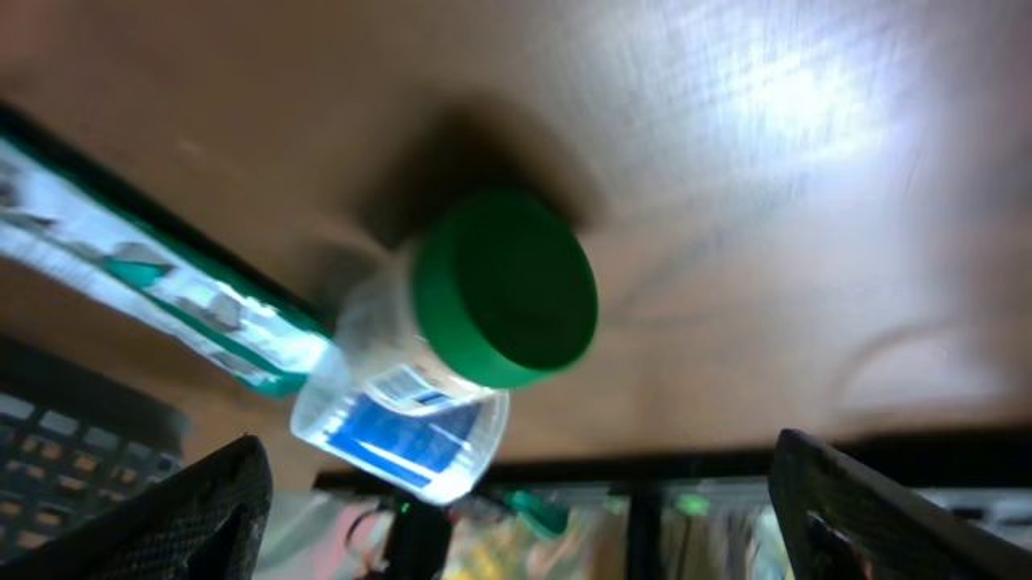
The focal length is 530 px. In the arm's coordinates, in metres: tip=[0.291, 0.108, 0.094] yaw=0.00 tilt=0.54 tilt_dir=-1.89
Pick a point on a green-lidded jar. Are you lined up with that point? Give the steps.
Green-lidded jar: pixel (471, 321)
Where the gripper would land: (579, 115)
Offset right in the picture ≈ -0.023 m
Offset up in the picture ≈ -0.038 m
Picture right, in the arm's axes = (cos(yaw), sin(yaw)) = (cos(0.00), sin(0.00)) = (1.000, 0.000)
Picture up, in the arm's axes = (-sin(yaw), cos(yaw)) = (0.000, 1.000)
Move = offset right × picture right + offset up × picture up = -0.023 × (1.000, 0.000) + (-0.038) × (0.000, 1.000) = (-0.023, -0.038) m
New position = tip + move = (0.291, 0.108) + (-0.023, -0.038) = (0.268, 0.070) m
Length of the move = √((-0.023)² + (-0.038)²) = 0.044 m
Lined up (within 0.02 m)? 0.044 ≥ 0.02, so no
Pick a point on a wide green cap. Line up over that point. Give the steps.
Wide green cap: pixel (503, 281)
Where the gripper would land: (579, 115)
Offset right in the picture ≈ -0.017 m
Offset up in the picture ≈ -0.041 m
Picture right, in the arm's axes = (cos(yaw), sin(yaw)) = (cos(0.00), sin(0.00)) = (1.000, 0.000)
Picture up, in the arm's axes = (-sin(yaw), cos(yaw)) = (0.000, 1.000)
Move = offset right × picture right + offset up × picture up = -0.017 × (1.000, 0.000) + (-0.041) × (0.000, 1.000) = (-0.017, -0.041) m
New position = tip + move = (0.291, 0.108) + (-0.017, -0.041) = (0.274, 0.067) m
Length of the move = √((-0.017)² + (-0.041)²) = 0.044 m
Already lined up (within 0.02 m)? 0.044 ≥ 0.02, so no
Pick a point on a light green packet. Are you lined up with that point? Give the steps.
Light green packet: pixel (73, 234)
Where the gripper would land: (579, 115)
Offset right in the picture ≈ -0.228 m
Offset up in the picture ≈ -0.083 m
Picture right, in the arm's axes = (cos(yaw), sin(yaw)) = (cos(0.00), sin(0.00)) = (1.000, 0.000)
Picture up, in the arm's axes = (-sin(yaw), cos(yaw)) = (0.000, 1.000)
Move = offset right × picture right + offset up × picture up = -0.228 × (1.000, 0.000) + (-0.083) × (0.000, 1.000) = (-0.228, -0.083) m
New position = tip + move = (0.291, 0.108) + (-0.228, -0.083) = (0.063, 0.025) m
Length of the move = √((-0.228)² + (-0.083)²) = 0.243 m
Lined up (within 0.02 m)? 0.243 ≥ 0.02, so no
